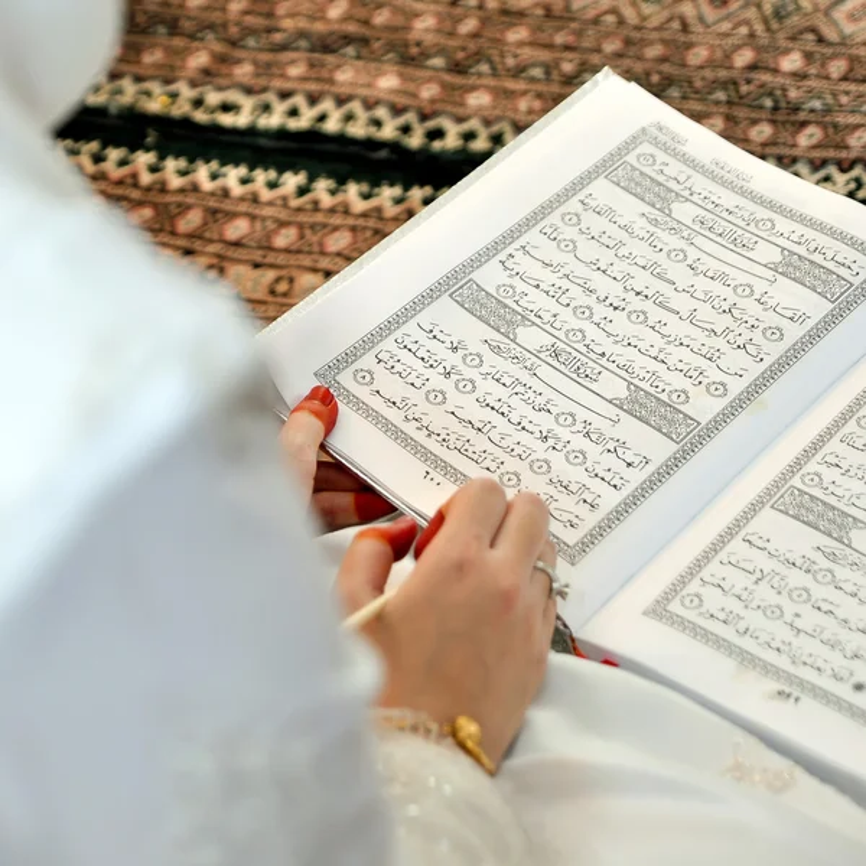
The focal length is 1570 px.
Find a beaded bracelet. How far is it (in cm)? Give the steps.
Position in the image: (440, 732)
Edges: (378, 710), (495, 765)
Size in pixels = √((495 - 378)² + (765 - 710)²) = 129 px
True size ≈ 5.3 cm
Distance from the camera = focal length · true size / size in pixels = 1570 · 5.3 / 129 = 64.5 cm
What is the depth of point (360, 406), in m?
0.811
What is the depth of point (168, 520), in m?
0.414
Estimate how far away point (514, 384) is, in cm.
81.2
